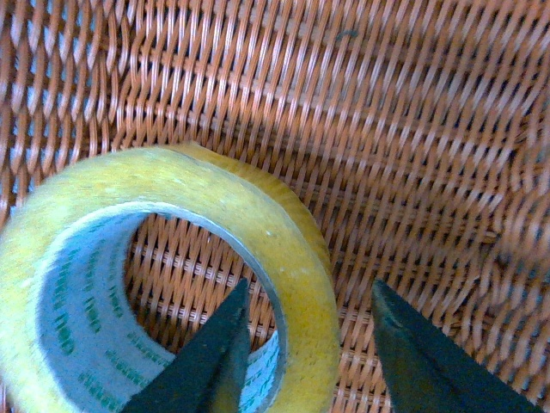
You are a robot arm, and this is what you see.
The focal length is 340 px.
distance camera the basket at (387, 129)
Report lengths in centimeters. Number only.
15
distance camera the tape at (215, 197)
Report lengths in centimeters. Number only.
10
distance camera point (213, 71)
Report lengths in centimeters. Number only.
15
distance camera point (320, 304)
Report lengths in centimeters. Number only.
10
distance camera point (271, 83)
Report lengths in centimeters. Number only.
15
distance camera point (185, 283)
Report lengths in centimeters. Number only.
16
